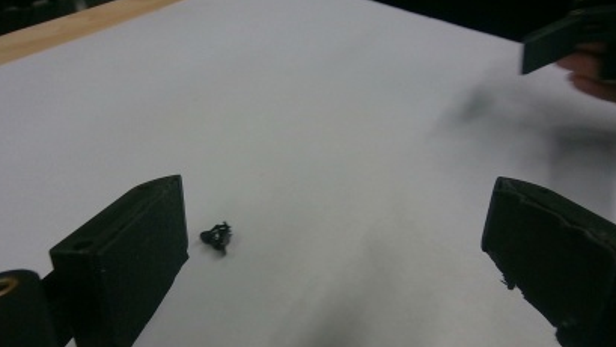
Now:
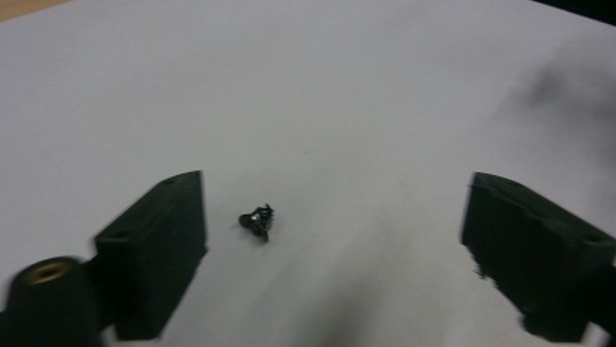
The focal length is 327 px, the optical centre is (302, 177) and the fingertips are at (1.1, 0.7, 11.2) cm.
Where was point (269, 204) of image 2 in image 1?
[227, 221]
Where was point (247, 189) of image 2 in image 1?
[208, 209]
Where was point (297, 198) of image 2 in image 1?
[255, 215]
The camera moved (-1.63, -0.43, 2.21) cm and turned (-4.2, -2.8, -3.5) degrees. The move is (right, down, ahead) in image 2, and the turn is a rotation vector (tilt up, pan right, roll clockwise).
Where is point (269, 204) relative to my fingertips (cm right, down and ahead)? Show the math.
Same point in image 1: (227, 221)
Lens distortion: small
Corrected for the turn = (227, 221) rotated by (4.2, 2.8, 3.5) degrees = (242, 192)
Disparity in x = 242 − 269 = -27 px
Pixels from centre = 242 − 302 = -60 px
Depth = (focal length × move right − pixels from centre × move ahead) ÷ disparity = (327 × (-1.63) − (-60) × 2.21) ÷ (-27) = (-533.01 − (-132.6)) ÷ (-27) = -400.41 ÷ (-27) = 14.8 cm
Right of the camera = (x − centre x) × depth ÷ focal length = (269 − 302) × 14.8 ÷ 327 = -1.5 cm
Down from the camera = (y − centre y) × depth ÷ focal length = (204 − 177) × 14.8 ÷ 327 = 1.2 cm
From the fingertips = (right, down, depth) − fingertips = (-1.5, 1.2, 14.8) − (1.1, 0.7, 11.2) = (-2.6, 0.5, 3.6) cm
Would closing now pinch that exact spot? no
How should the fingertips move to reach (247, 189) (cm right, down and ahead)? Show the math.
Same point in image 1: (208, 209)
Lens distortion: small
Corrected for the turn = (208, 209) rotated by (4.2, 2.8, 3.5) degrees = (224, 179)
Disparity in x = 224 − 247 = -23 px
Pixels from centre = 224 − 302 = -78 px
Depth = (focal length × move right − pixels from centre × move ahead) ÷ disparity = (327 × (-1.63) − (-78) × 2.21) ÷ (-23) = (-533.01 − (-172.38)) ÷ (-23) = -360.63 ÷ (-23) = 15.7 cm
Right of the camera = (x − centre x) × depth ÷ focal length = (247 − 302) × 15.7 ÷ 327 = -2.6 cm
Down from the camera = (y − centre y) × depth ÷ focal length = (189 − 177) × 15.7 ÷ 327 = 0.6 cm
From the fingertips = (right, down, depth) − fingertips = (-2.6, 0.6, 15.7) − (1.1, 0.7, 11.2) = (-3.7, -0.1, 4.5) cm
Would closing now pinch that exact spot? no
